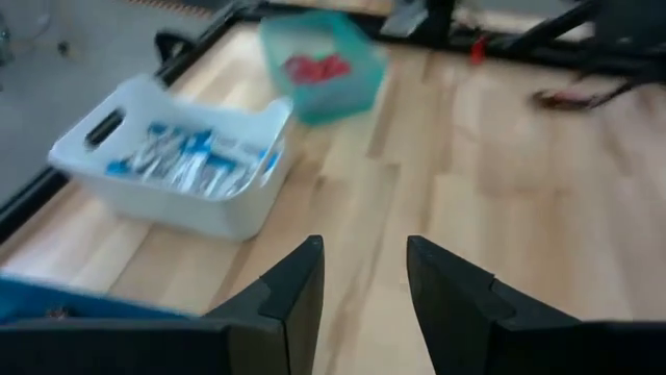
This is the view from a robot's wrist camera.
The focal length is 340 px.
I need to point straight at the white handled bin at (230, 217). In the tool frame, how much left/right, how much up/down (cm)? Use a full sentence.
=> It's 10.2 centimetres left and 6.6 centimetres down in the gripper's frame.
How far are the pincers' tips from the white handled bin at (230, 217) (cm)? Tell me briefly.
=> roughly 20.9 centimetres
